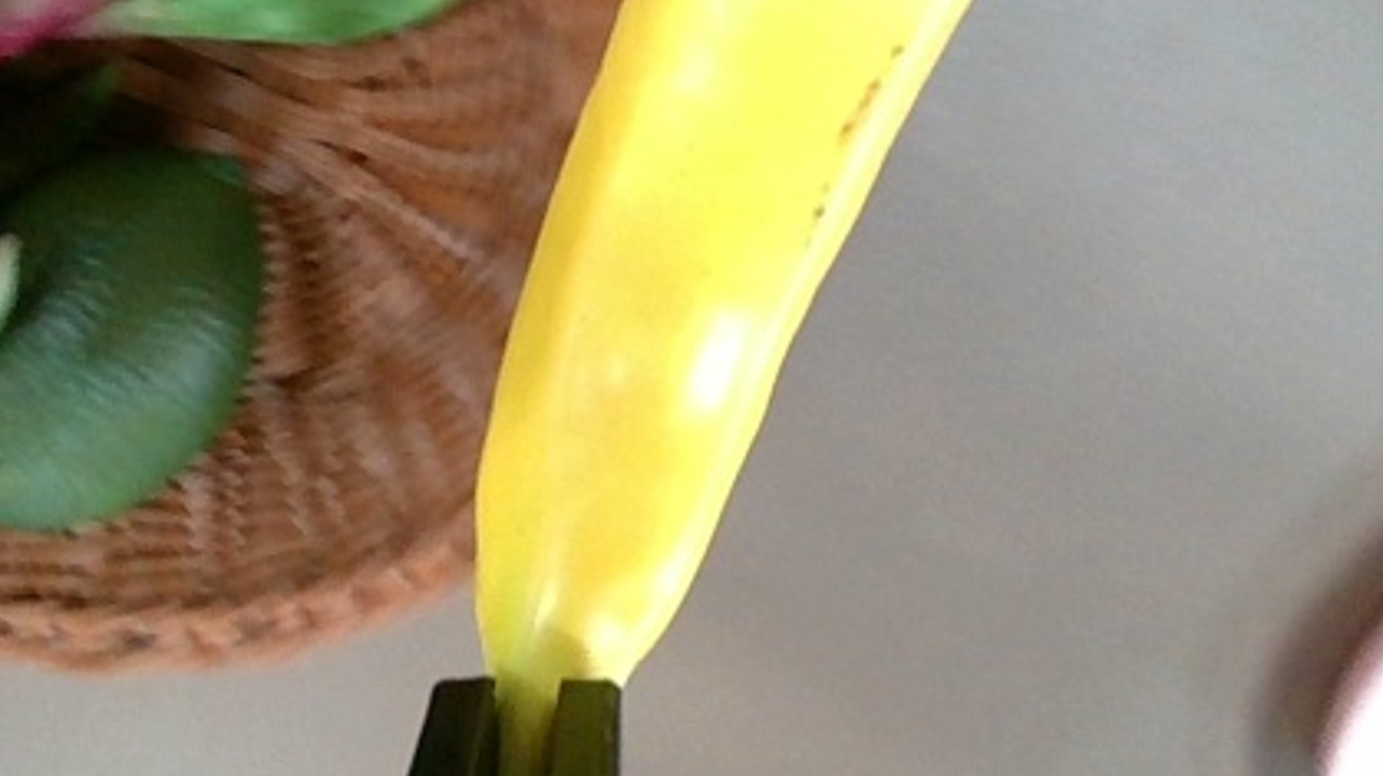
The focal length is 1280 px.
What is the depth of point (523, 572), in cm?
15.4
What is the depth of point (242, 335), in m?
0.252
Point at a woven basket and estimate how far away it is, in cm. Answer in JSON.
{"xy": [397, 153], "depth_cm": 28.3}
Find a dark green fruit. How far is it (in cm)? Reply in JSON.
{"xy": [113, 374], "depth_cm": 24.1}
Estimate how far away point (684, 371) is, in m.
0.144
